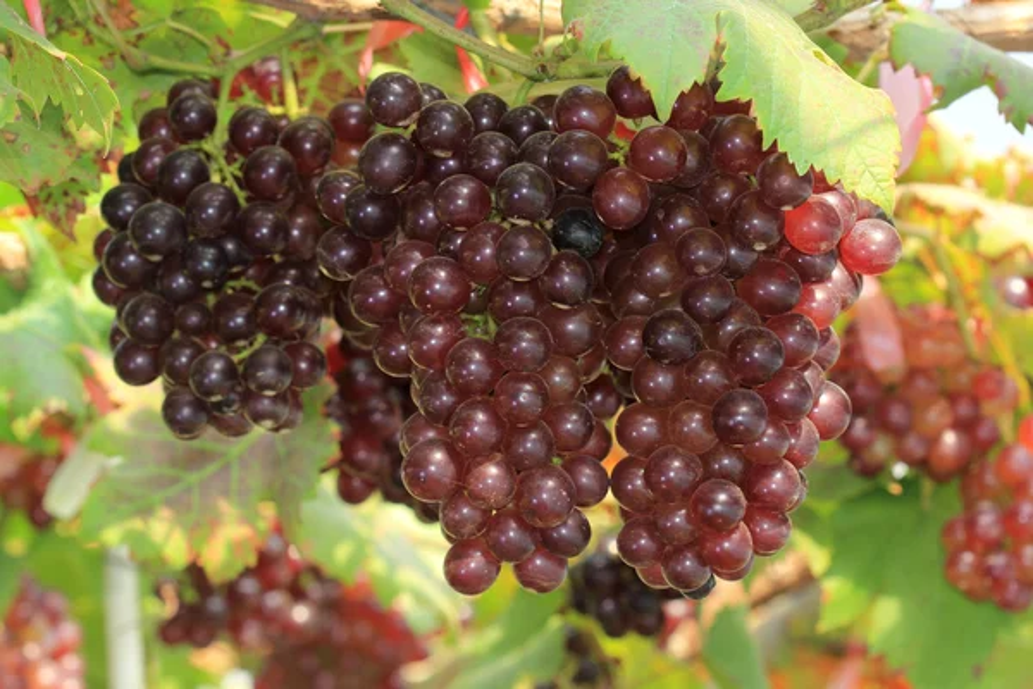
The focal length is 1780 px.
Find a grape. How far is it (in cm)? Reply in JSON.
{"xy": [577, 159], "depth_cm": 55.5}
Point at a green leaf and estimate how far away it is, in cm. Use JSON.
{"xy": [197, 488], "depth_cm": 80.9}
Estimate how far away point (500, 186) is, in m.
0.56
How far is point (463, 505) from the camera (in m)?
0.56
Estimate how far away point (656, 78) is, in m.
0.53
